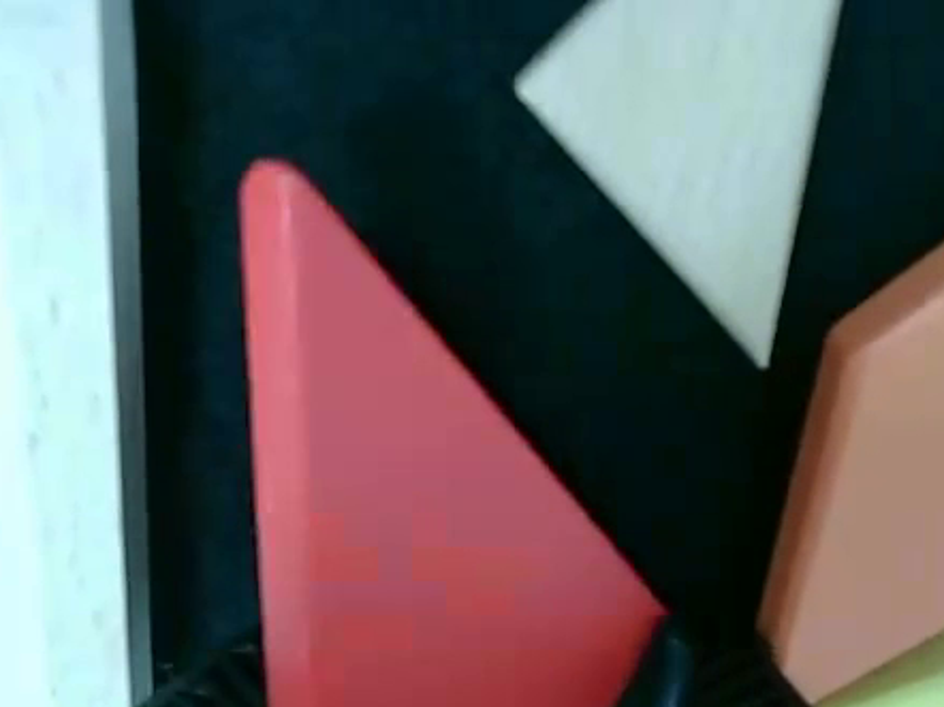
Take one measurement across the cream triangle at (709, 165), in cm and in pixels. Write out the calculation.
Physical size ≈ 2.3 cm
Edge pixels: (551, 133), (804, 184)
Apparent size = √((804 − 551)² + (184 − 133)²) = 258 px
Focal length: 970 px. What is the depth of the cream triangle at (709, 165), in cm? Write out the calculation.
Depth = focal length × physical size ÷ apparent size = 970 × 2.3 ÷ 258 = 8.6 cm
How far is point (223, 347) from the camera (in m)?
0.103
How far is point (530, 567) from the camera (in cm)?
10.2
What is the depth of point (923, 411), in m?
0.096
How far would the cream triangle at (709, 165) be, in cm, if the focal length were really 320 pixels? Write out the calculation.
Depth = focal length × physical size ÷ apparent size = 320 × 2.3 ÷ 258 = 2.9 cm
